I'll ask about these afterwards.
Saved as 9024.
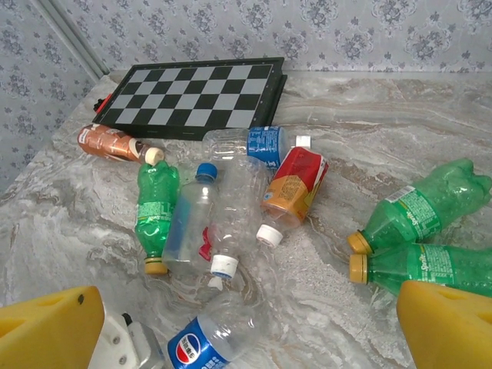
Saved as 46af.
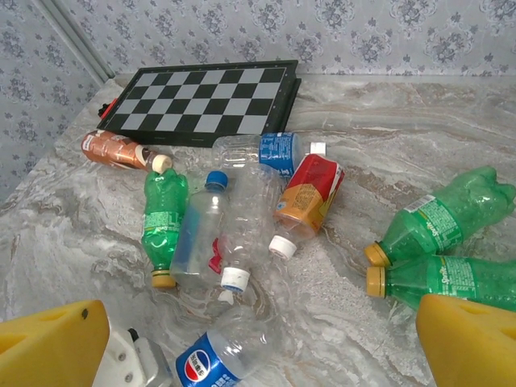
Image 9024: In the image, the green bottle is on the right.
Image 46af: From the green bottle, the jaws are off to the left as seen in the photo.
